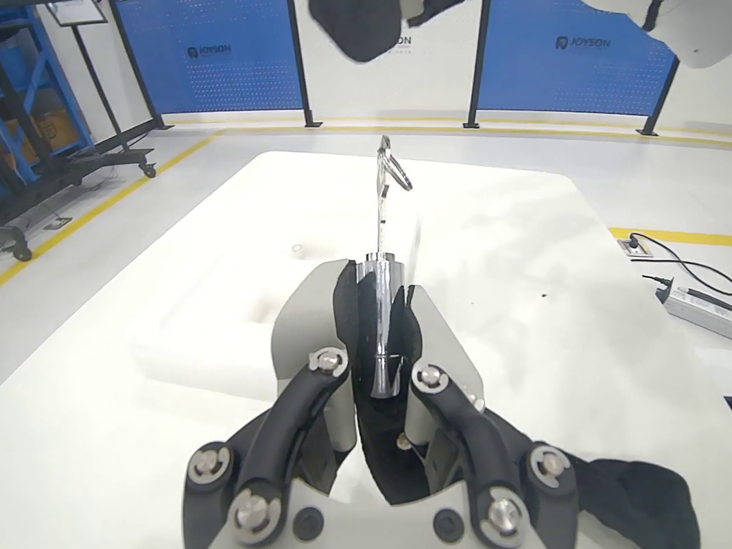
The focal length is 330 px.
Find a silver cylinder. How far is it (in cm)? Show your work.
Pixel: (387, 271)
Edge pixels: (380, 252), (380, 398)
Apparent size = 398 − 252 = 146 px
True size ≈ 5.3 cm
Depth = focal length × true size / apparent size = 330 × 5.3 / 146 = 12.0 cm
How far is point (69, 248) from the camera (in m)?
1.512
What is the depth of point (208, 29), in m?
2.515
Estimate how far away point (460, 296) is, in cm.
34.6
